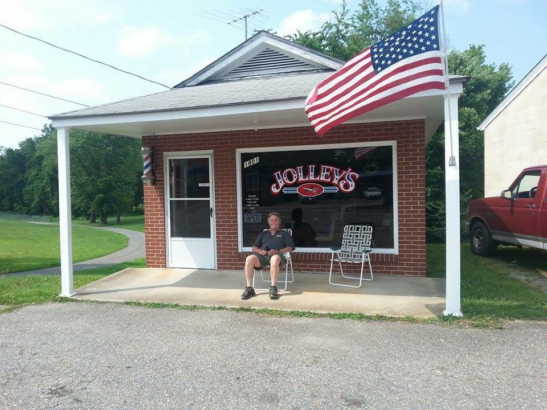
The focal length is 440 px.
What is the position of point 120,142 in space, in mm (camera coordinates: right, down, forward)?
(-17440, -7177, 50312)

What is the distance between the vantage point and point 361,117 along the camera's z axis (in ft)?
23.5

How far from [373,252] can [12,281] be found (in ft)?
22.1

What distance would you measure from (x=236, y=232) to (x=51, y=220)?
55.3 metres

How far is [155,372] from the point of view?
3910 millimetres

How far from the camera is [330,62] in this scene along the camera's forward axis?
8.65 m

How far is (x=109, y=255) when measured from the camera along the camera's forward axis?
1998 cm

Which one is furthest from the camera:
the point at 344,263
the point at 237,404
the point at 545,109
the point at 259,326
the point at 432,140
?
the point at 432,140

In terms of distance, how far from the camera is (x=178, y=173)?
842 cm

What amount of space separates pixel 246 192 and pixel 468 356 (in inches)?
194

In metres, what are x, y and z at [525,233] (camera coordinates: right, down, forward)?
(4.69, 0.53, 8.20)

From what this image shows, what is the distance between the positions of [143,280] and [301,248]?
9.12 ft

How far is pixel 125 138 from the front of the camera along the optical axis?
48.5 meters

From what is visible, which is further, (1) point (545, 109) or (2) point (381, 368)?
(1) point (545, 109)

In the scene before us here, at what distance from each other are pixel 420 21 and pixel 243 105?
2367mm

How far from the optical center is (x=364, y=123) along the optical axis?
24.5ft

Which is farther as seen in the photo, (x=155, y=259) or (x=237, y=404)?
(x=155, y=259)

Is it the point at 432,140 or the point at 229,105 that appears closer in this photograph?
the point at 229,105

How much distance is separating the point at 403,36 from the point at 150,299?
4.74 meters

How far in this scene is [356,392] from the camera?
3463mm

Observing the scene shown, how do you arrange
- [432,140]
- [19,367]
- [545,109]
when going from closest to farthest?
[19,367], [545,109], [432,140]

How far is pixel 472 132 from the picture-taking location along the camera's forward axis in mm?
21234

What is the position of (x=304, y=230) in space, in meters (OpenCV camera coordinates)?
(0.56, 0.46, 7.90)
